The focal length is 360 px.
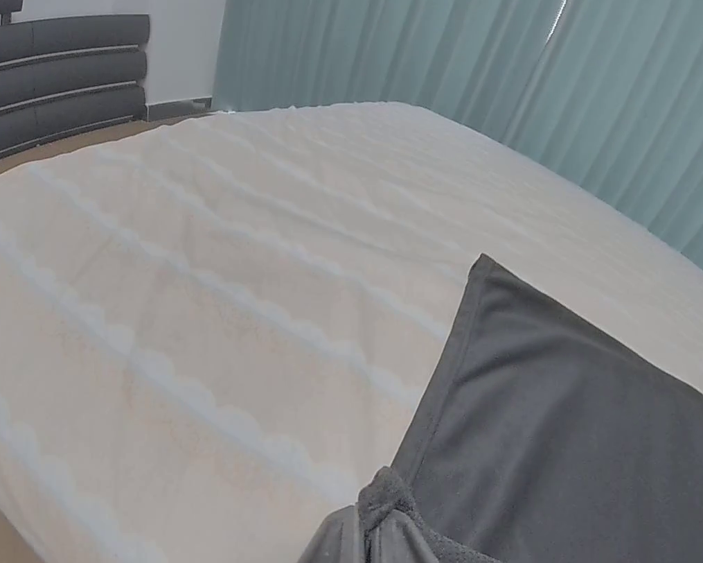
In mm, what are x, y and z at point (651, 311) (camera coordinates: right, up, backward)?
(469, -33, -459)

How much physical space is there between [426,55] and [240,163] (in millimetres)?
1466

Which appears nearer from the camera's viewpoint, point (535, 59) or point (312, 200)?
point (312, 200)

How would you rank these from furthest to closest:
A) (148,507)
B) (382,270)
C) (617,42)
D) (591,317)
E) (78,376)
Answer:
(617,42), (591,317), (382,270), (78,376), (148,507)

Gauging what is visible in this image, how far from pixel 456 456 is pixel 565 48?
1685 millimetres

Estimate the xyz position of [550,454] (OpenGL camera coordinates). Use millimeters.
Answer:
(127, -107, -192)

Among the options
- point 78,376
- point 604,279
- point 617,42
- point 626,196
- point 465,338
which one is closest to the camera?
point 78,376

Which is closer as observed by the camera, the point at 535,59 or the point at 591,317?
the point at 591,317

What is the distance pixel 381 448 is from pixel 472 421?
0.07 metres

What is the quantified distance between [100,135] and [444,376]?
2037mm

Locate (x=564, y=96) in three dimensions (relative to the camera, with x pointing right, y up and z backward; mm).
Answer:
(871, 795, -1298)

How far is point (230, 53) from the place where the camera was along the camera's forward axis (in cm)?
189.7

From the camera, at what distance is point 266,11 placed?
5.564 feet

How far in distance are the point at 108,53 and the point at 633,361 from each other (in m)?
2.17

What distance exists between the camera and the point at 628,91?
1.16 meters

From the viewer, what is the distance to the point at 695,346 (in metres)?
0.42

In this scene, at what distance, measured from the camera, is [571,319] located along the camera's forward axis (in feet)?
1.10

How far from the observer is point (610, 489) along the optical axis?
181 millimetres

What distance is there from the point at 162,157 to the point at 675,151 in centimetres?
178.9

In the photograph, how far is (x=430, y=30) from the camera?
1.43 metres

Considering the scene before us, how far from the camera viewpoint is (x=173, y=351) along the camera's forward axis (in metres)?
0.19

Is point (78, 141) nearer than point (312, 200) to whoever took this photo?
No

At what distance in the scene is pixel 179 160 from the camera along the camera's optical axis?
37.4cm
